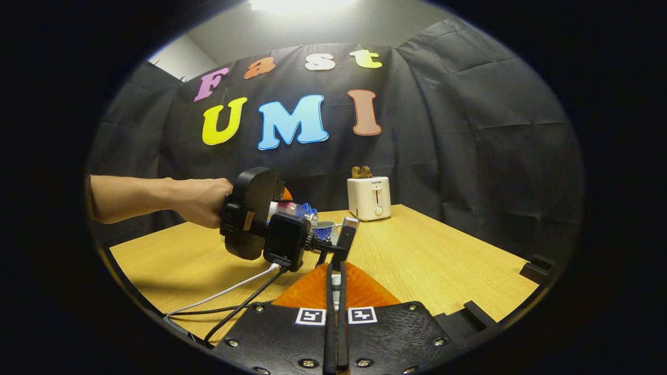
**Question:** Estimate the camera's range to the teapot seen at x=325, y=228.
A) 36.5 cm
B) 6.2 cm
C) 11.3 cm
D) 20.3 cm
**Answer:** A) 36.5 cm

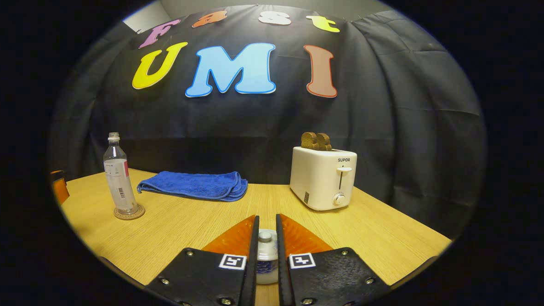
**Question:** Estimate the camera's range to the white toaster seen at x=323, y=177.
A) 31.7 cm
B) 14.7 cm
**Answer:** A) 31.7 cm

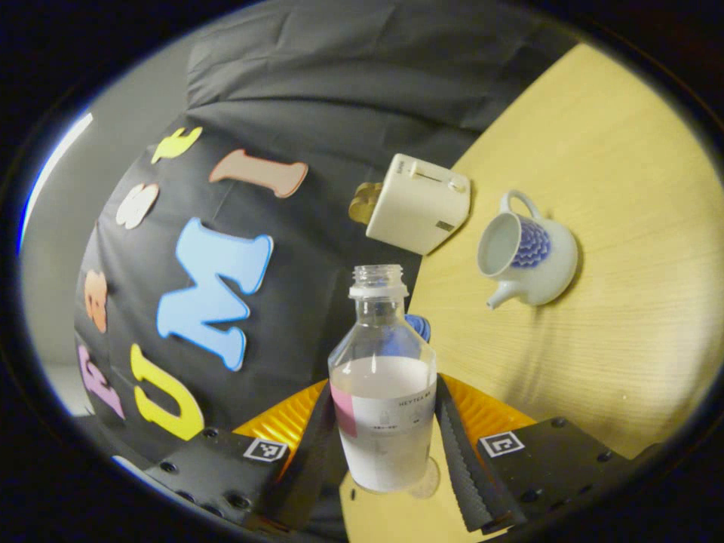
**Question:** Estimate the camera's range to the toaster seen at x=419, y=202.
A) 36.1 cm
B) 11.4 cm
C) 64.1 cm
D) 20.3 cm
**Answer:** A) 36.1 cm

